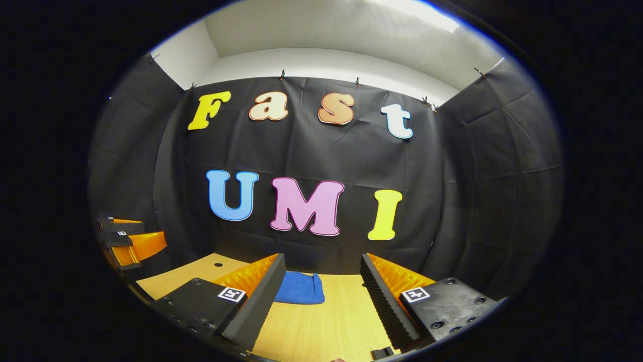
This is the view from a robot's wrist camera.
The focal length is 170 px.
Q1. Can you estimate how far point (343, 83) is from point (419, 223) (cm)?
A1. 108.1

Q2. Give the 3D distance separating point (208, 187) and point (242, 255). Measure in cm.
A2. 51.6

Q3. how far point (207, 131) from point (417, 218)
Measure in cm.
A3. 138.9

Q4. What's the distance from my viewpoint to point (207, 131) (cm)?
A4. 76.3

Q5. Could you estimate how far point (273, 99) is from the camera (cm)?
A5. 80.3

